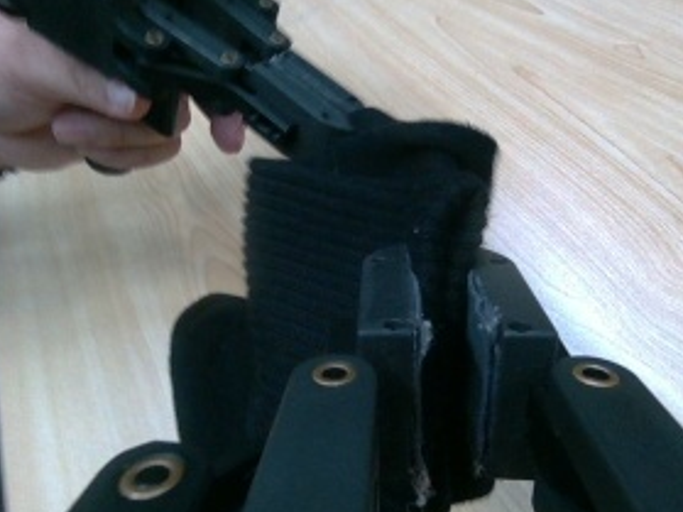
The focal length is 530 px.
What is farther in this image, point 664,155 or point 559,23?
point 559,23

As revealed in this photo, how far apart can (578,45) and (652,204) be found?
0.142m

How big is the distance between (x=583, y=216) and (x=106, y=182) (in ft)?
0.991

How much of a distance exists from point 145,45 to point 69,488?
0.188 meters

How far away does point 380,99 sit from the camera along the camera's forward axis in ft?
1.157

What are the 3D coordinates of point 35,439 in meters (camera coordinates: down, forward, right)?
(0.086, 0.257, -0.143)

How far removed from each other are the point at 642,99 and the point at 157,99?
256 millimetres

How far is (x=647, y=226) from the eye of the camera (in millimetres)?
239

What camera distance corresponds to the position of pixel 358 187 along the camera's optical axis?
0.111m

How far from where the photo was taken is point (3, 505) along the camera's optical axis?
284 millimetres

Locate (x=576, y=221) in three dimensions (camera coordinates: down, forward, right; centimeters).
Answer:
(-1.7, 25.2, 11.5)

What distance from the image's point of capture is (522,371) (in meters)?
0.071

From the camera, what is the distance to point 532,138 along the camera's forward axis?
294 millimetres

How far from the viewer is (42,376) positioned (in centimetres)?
28.1

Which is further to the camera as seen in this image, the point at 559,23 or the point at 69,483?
the point at 559,23

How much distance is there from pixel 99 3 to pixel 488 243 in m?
0.185

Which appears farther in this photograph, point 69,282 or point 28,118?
point 69,282

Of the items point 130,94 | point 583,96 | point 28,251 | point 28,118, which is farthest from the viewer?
point 28,251

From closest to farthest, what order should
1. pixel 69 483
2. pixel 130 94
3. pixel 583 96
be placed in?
pixel 130 94 < pixel 69 483 < pixel 583 96

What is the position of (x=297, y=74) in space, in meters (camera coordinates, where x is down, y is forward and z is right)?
(-0.059, 0.177, -0.014)

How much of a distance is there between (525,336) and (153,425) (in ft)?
0.716

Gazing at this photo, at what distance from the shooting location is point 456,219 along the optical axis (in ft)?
0.320

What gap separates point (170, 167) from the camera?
36.4 cm
